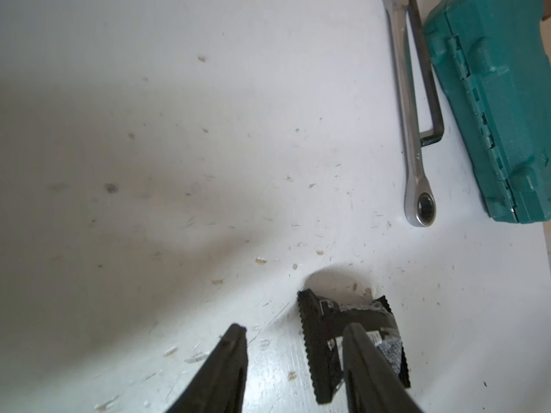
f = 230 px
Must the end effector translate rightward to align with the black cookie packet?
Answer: Yep.
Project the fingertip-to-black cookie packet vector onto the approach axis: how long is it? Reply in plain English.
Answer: Estimated 3.1 centimetres.
